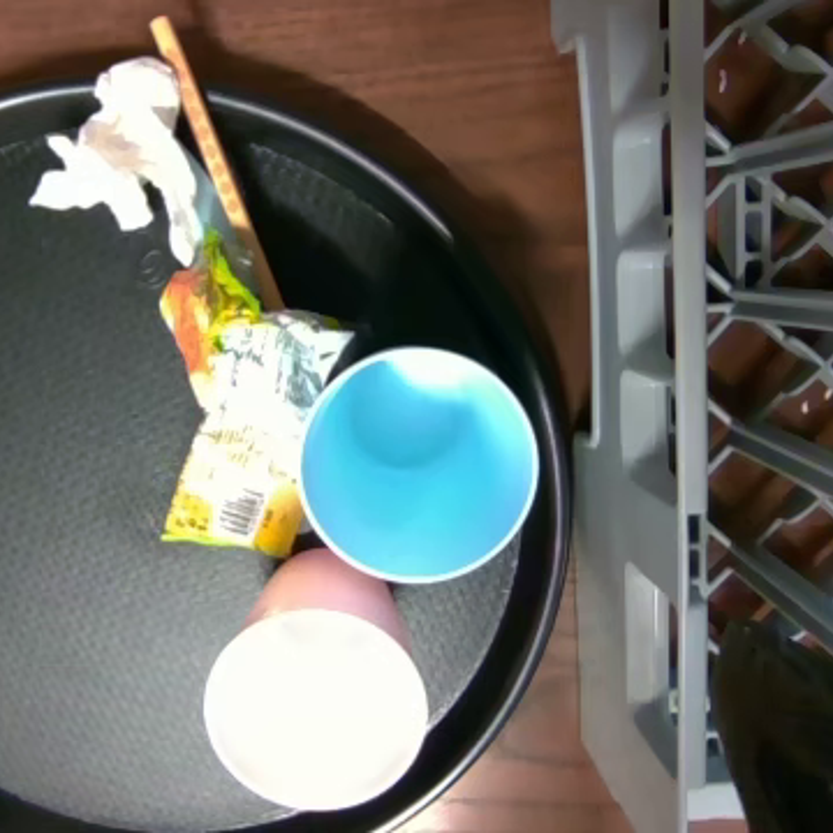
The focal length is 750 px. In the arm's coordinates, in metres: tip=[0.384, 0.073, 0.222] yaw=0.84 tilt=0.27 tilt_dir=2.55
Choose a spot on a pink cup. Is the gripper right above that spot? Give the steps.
Pink cup: at (315, 690)
Spot straight below the gripper: (353, 415)
Gap right in the picture ≈ -0.011 m
Gap up in the picture ≈ -0.086 m
Picture right, in the arm's axes = (cos(yaw), sin(yaw)) = (cos(0.84), sin(0.84)) = (0.667, 0.745)
Picture up, in the arm's axes = (-sin(yaw), cos(yaw)) = (-0.745, 0.667)
Move = gap right × picture right + gap up × picture up = -0.011 × (0.667, 0.745) + (-0.086) × (-0.745, 0.667) = (0.057, -0.066) m
Target = tip + move = (0.384, 0.073) + (0.057, -0.066) = (0.441, 0.007) m
Length of the move = √(0.057² + (-0.066)²) = 0.087 m
Lined up (within 0.02 m)? 0.087 ≥ 0.02, so no
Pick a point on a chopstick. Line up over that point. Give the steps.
Chopstick: at (177, 47)
Spot straight below the gripper: (353, 415)
Gap right in the picture ≈ -0.066 m
Gap up in the picture ≈ 0.135 m
Picture right, in the arm's axes = (cos(yaw), sin(yaw)) = (cos(0.84), sin(0.84)) = (0.667, 0.745)
Picture up, in the arm's axes = (-sin(yaw), cos(yaw)) = (-0.745, 0.667)
Move = gap right × picture right + gap up × picture up = -0.066 × (0.667, 0.745) + 0.135 × (-0.745, 0.667) = (-0.145, 0.041) m
Target = tip + move = (0.384, 0.073) + (-0.145, 0.041) = (0.239, 0.114) m
Length of the move = √((-0.145)² + 0.041²) = 0.151 m
Already lined up (within 0.02 m)? 0.151 ≥ 0.02, so no
